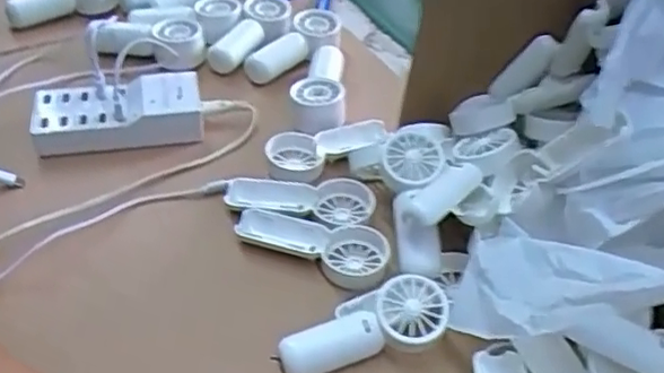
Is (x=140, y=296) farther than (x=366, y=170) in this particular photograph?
No

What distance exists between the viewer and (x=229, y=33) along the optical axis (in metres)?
0.696

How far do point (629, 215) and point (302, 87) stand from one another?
30.7 centimetres

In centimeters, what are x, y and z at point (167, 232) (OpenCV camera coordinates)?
(-12.2, 3.4, 52.2)

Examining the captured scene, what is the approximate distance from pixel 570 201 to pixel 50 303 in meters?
0.349

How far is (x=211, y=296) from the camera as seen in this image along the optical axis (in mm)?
490

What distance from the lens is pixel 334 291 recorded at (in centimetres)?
49.2

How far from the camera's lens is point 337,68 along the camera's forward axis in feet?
2.188

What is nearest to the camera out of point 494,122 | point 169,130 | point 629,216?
point 629,216

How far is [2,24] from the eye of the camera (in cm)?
70.0

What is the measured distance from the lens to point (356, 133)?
59.2 cm

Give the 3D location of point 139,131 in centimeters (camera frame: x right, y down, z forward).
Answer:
(-15.9, -4.5, 58.3)

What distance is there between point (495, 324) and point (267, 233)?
0.181 metres

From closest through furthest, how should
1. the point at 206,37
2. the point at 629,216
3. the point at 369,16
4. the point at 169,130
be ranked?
the point at 629,216 < the point at 169,130 < the point at 206,37 < the point at 369,16

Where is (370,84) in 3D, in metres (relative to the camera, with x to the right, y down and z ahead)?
(0.039, -0.102, 0.703)

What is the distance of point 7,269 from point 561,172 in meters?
0.379

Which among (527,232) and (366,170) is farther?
(366,170)

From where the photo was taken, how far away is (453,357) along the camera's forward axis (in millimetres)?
456

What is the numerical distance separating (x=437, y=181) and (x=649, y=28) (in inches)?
6.69

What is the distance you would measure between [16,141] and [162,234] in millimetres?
155

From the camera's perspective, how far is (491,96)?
0.562 meters

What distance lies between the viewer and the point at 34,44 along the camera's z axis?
2.253 feet
